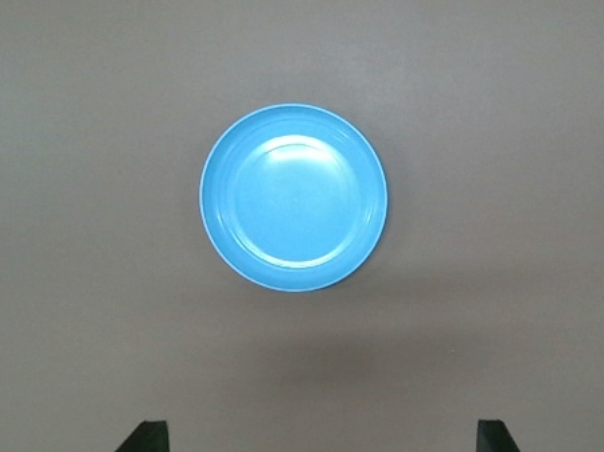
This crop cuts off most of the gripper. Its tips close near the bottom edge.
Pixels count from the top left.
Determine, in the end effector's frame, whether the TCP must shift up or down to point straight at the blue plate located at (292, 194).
up
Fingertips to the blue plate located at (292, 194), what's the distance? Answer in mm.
415 millimeters
